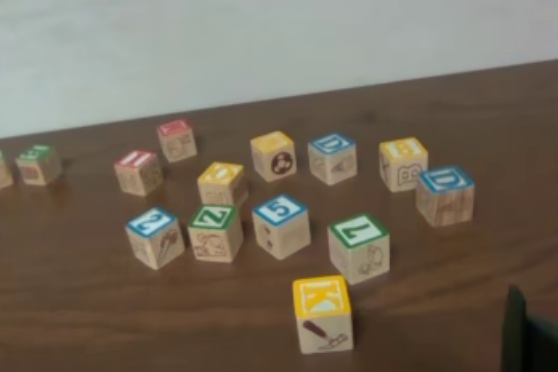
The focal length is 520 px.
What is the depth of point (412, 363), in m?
0.284
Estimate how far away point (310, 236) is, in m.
0.380
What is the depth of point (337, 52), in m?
0.595
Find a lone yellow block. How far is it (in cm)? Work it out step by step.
Position in the image: (321, 315)
Opposite edges: (319, 278), (327, 351)
Span in pixels = √((327 - 319)² + (351 - 278)²) = 73 px
Actual span ≈ 4.1 cm
Distance = focal length · actual span / span in pixels = 520 · 4.1 / 73 = 29.2 cm
